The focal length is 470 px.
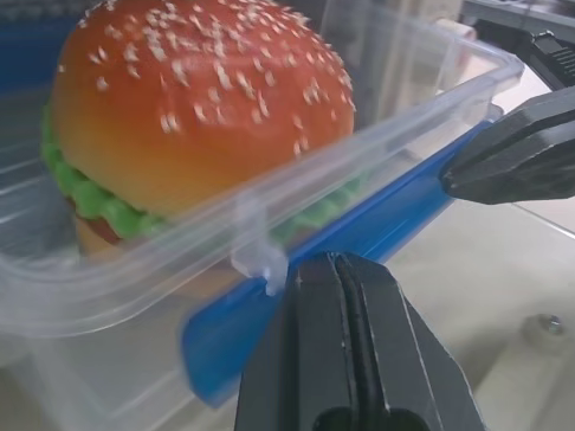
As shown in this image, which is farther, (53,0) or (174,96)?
(53,0)

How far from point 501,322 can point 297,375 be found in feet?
0.567

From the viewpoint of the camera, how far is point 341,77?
17.3 cm

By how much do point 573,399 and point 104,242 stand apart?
0.608 feet

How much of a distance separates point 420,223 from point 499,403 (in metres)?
0.079

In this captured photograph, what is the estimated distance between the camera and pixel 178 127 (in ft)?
0.450

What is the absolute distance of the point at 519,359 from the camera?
18.7cm

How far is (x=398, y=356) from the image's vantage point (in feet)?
0.206

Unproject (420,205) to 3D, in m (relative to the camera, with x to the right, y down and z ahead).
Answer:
(0.044, -0.003, 0.153)

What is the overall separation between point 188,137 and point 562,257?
21.5 centimetres

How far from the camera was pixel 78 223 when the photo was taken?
16.3 cm

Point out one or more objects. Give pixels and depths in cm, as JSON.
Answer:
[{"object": "blue strip", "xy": [367, 232], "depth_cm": 12.9}]

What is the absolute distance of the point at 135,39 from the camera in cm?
14.5

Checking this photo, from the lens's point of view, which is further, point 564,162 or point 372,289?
point 564,162

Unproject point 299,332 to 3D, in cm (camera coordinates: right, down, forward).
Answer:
(0.2, 1.7, 6.7)

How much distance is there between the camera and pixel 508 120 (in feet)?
0.480

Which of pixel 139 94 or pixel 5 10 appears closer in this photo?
pixel 139 94

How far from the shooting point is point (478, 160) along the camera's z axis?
0.489 ft
